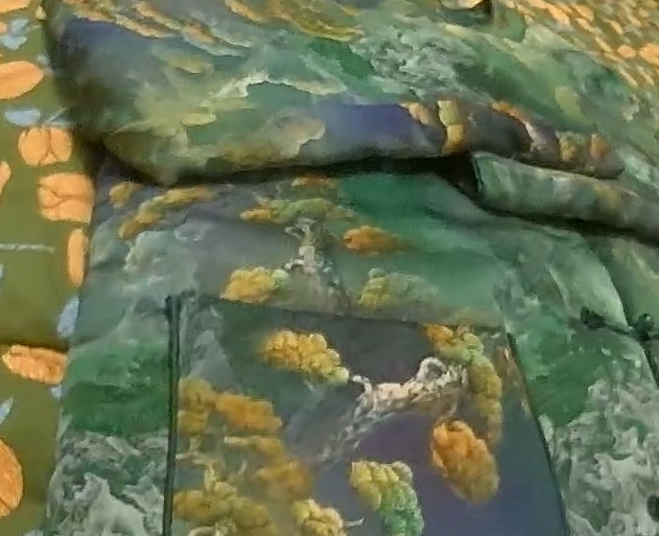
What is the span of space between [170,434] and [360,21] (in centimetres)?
32.6

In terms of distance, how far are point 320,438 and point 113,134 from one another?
0.167m

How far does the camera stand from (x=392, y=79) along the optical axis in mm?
330

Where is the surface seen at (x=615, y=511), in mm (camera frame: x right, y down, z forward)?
(117, 83, 198)

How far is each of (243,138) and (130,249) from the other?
0.077 metres

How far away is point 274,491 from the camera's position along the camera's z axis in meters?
0.160

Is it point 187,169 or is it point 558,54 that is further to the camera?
point 558,54

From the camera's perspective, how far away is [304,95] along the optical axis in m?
0.289

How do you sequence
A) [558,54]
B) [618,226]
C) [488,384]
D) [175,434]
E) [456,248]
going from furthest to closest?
[558,54], [618,226], [456,248], [488,384], [175,434]

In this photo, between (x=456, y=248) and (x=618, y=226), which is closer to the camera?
(x=456, y=248)

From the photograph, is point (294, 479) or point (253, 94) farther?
point (253, 94)

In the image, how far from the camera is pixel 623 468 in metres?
0.214

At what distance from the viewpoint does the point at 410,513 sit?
0.168m

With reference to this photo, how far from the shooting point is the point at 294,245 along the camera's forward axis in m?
0.236

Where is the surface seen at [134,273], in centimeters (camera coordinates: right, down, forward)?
(-7.0, 0.1, 20.6)

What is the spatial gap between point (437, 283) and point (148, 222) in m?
0.119

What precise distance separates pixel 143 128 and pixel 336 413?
152 millimetres

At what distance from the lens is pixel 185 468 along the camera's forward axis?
15.8 cm

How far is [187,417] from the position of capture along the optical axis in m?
0.169

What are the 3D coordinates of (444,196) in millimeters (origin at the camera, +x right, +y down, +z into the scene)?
(61, -39, 308)

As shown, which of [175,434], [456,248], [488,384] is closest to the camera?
[175,434]

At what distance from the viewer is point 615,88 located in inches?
20.04

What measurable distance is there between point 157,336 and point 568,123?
1.048 ft
